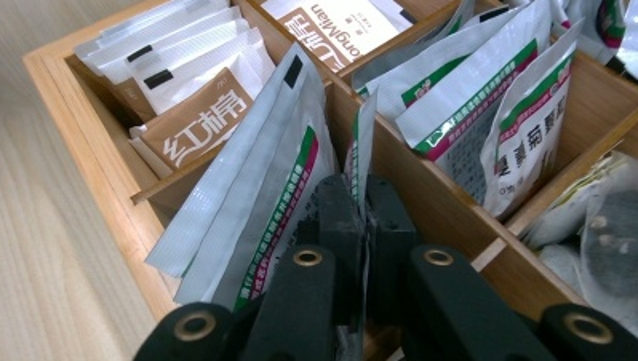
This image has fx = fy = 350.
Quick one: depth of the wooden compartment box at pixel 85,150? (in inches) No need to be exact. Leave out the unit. 4
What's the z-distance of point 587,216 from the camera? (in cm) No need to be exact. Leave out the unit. 11
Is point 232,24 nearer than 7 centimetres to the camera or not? No.
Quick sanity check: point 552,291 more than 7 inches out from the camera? No.
